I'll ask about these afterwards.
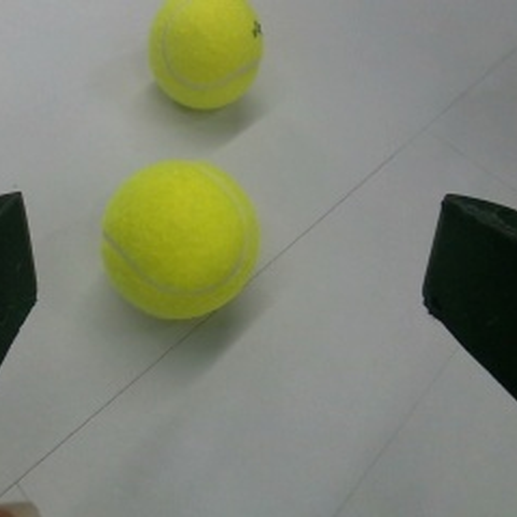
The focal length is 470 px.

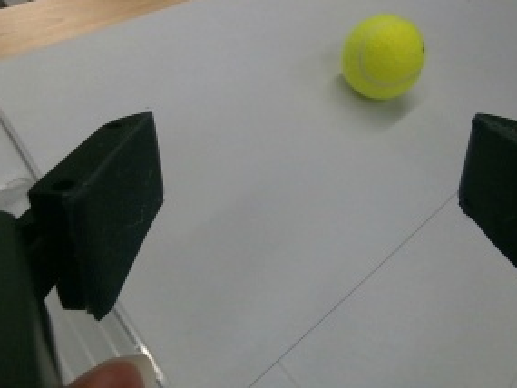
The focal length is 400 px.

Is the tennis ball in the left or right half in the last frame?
right
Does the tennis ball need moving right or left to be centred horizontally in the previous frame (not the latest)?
right
